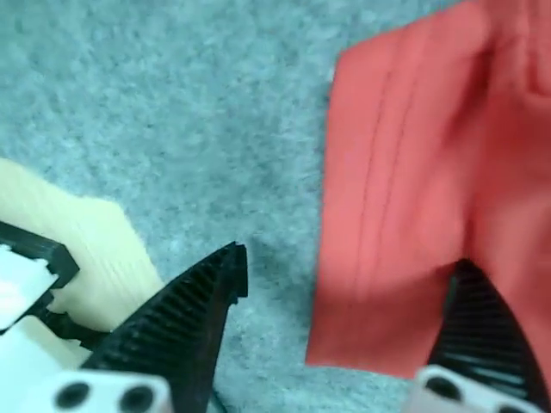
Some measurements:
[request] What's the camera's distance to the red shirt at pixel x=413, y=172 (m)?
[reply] 0.097 m
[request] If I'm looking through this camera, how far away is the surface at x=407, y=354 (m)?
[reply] 0.131 m
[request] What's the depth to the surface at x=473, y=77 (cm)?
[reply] 8.3 cm
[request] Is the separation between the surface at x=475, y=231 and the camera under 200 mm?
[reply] Yes
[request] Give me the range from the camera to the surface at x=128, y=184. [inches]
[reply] 4.5 in
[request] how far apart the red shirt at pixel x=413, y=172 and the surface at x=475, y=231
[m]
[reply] 0.025 m
